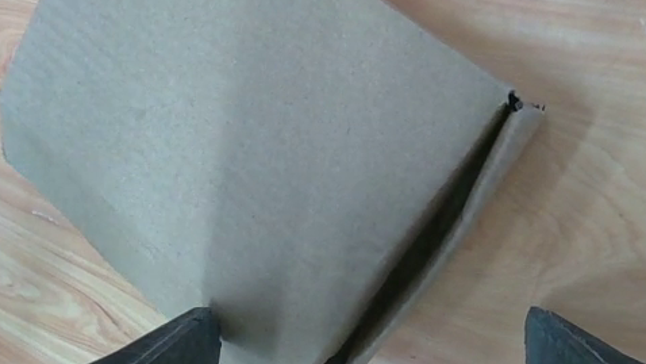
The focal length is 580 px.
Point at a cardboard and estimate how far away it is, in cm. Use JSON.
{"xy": [270, 146], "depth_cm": 13.4}
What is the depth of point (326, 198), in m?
0.131
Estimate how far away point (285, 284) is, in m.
0.137
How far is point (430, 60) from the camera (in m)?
0.120
